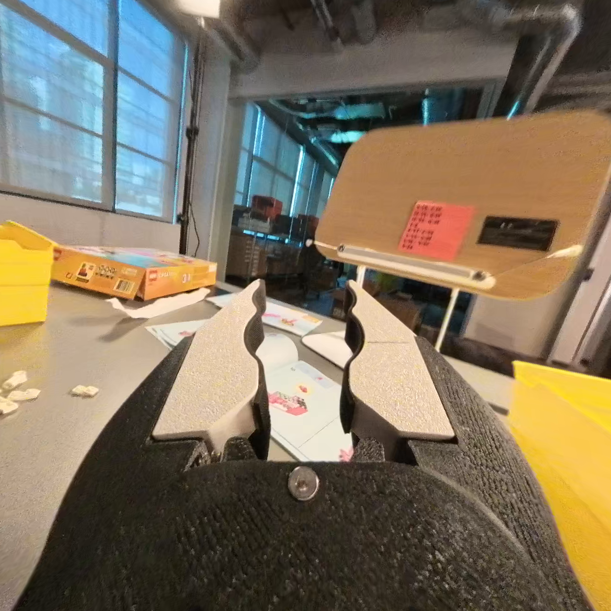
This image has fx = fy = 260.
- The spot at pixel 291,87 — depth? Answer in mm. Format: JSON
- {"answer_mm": 2825}
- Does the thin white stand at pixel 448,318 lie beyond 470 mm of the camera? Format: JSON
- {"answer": false}
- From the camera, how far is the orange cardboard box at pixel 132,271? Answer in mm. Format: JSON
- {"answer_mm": 449}
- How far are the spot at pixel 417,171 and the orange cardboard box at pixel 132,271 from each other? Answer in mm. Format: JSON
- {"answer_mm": 497}
